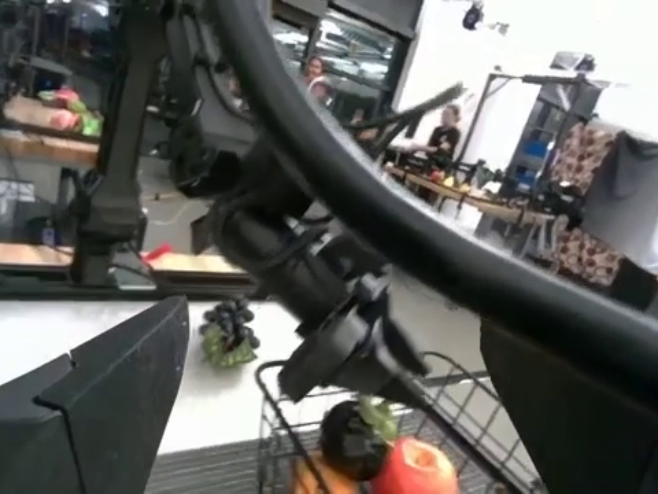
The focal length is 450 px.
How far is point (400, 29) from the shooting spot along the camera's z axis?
15.137 feet

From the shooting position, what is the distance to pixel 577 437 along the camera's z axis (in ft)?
0.250

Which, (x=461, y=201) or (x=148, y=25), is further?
(x=461, y=201)

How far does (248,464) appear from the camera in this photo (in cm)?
41.5

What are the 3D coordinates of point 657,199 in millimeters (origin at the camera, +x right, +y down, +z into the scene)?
(2474, -359, 3484)

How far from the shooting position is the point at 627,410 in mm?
66

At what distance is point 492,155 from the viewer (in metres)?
4.278

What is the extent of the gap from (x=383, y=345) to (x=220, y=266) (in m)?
0.541

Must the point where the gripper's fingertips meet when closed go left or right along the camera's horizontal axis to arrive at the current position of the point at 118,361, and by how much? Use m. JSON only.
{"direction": "left", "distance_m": 0.037}

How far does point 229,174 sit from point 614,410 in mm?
299

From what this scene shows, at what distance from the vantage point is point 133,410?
7.5 cm

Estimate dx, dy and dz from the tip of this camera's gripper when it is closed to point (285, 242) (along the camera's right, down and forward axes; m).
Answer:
(-0.034, -0.021, 0.208)

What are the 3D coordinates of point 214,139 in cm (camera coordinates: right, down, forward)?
(-9.2, -8.6, 34.8)

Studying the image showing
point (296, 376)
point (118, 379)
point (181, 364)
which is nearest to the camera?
point (118, 379)

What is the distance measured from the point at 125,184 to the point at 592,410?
0.569 metres

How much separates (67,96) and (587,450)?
2381 mm

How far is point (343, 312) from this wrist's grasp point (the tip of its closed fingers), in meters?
0.202

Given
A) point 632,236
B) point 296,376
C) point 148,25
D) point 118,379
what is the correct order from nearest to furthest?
point 118,379
point 296,376
point 148,25
point 632,236

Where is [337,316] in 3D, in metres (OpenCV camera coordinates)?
(0.005, 0.048, 0.307)

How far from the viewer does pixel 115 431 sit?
0.070m

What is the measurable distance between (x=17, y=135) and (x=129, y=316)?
1.131 metres

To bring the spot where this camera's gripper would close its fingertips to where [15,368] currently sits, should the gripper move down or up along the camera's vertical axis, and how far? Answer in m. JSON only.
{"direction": "down", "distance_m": 0.109}

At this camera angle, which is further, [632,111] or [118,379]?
[632,111]

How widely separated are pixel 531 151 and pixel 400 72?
5.318ft

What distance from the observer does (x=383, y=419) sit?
0.370 meters

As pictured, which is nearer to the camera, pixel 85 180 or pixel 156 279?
pixel 85 180

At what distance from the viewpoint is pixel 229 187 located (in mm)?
328
